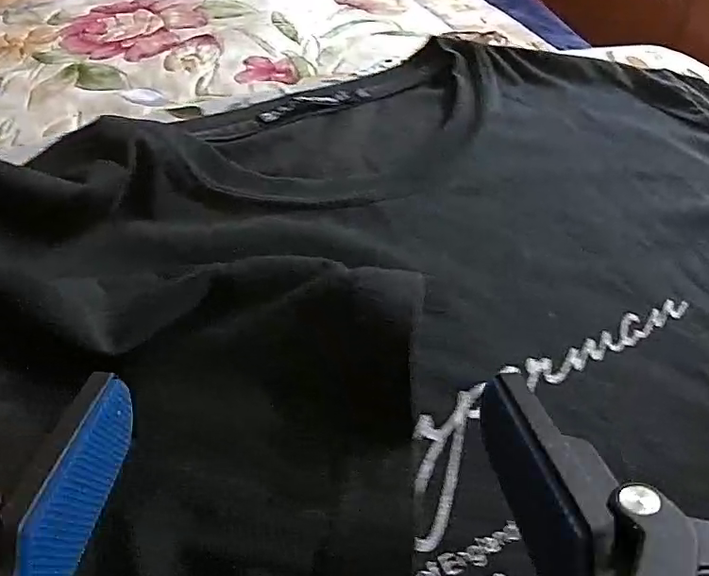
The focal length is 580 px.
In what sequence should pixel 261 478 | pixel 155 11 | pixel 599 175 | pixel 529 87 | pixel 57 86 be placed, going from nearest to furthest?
pixel 261 478
pixel 599 175
pixel 529 87
pixel 57 86
pixel 155 11

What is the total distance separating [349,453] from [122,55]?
864mm

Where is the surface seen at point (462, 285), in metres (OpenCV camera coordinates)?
(0.039, -0.001, 0.211)

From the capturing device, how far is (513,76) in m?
0.32

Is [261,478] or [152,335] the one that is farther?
[152,335]

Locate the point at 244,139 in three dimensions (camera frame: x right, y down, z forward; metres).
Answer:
(-0.049, -0.067, 0.253)

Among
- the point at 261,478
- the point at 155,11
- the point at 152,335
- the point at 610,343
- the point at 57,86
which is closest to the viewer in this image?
the point at 261,478

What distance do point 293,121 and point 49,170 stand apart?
0.381ft

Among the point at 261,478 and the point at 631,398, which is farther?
the point at 631,398

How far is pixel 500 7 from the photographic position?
110.1 centimetres

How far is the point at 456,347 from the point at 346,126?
0.13 meters

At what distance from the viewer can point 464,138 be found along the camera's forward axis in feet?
0.89

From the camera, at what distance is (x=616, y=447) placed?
0.571ft

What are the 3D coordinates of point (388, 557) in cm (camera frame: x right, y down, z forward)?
(1.0, 6.8, 13.7)

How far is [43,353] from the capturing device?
15.5 cm

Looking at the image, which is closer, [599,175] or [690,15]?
[599,175]

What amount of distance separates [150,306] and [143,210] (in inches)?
1.98

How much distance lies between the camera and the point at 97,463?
94 mm

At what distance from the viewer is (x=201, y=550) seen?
13.5 cm

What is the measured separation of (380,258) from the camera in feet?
0.69

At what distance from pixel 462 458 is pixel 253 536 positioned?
66 millimetres

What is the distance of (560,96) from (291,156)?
6.72 inches

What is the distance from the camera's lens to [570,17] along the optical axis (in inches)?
60.07
